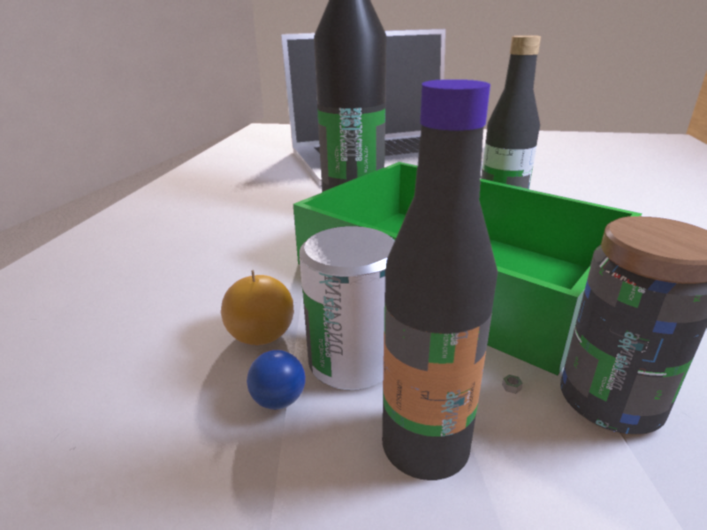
3D dist the bottle located at (514,119) to the point at (410,329):
0.38 metres
3D dist the ball located at (276,379) to the point at (399,316):
0.12 metres
3D dist the point at (181,442) to the can located at (345,305):
0.15 metres
3D dist the point at (145,269) to the point at (513,353):
0.41 metres
3D dist the point at (579,373) to the point at (701,119):
0.97 metres
